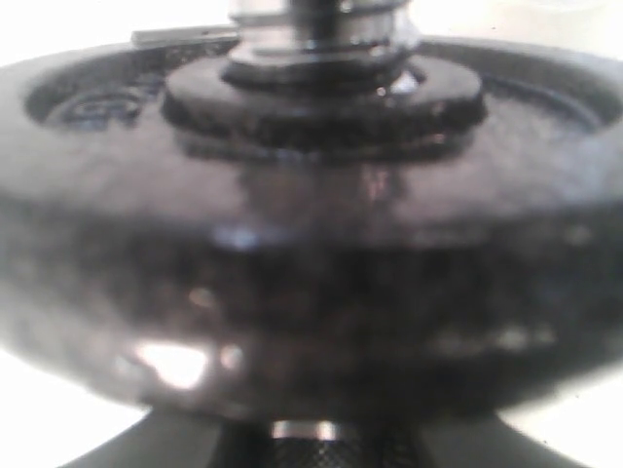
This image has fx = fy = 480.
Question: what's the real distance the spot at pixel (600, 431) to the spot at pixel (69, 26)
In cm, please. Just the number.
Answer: 25.1

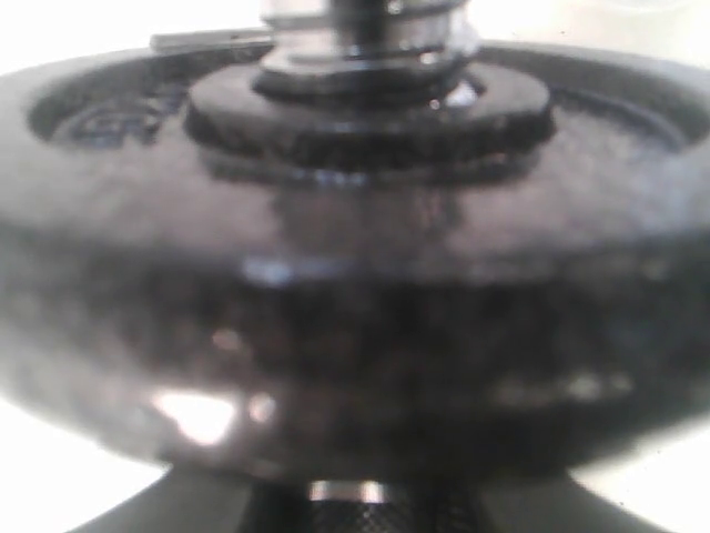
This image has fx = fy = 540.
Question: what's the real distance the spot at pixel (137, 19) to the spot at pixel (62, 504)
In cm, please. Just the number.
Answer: 18.0

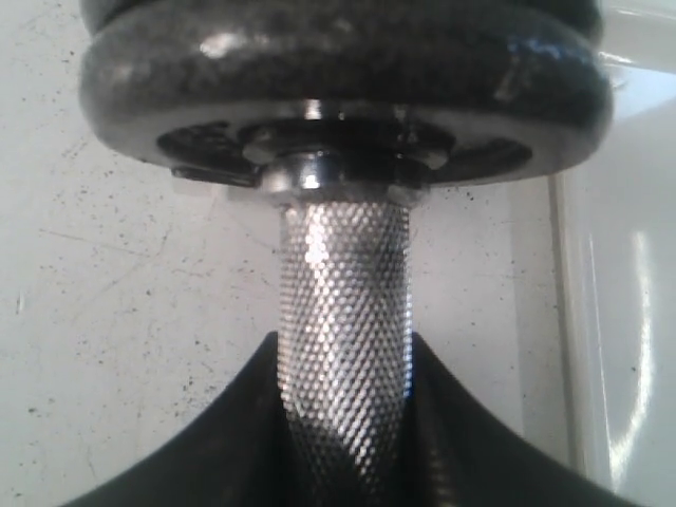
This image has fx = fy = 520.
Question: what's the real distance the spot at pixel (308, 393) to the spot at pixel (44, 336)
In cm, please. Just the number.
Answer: 6.6

